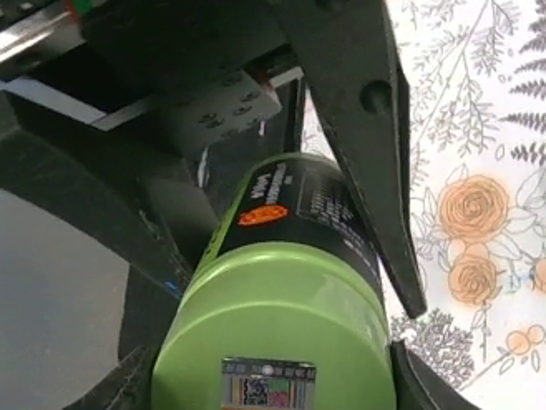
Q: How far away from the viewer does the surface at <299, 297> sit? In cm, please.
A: about 12.4 centimetres
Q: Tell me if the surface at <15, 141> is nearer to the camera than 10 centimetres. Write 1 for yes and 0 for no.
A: 0
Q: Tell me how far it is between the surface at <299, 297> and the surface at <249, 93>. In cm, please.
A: about 9.3 centimetres
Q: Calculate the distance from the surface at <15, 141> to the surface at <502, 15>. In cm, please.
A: about 33.9 centimetres
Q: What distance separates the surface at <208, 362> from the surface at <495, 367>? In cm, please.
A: about 25.1 centimetres
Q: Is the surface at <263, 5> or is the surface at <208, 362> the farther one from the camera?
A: the surface at <263, 5>
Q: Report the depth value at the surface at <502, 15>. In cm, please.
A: about 40.2 centimetres
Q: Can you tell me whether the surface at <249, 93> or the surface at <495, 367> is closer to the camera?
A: the surface at <249, 93>
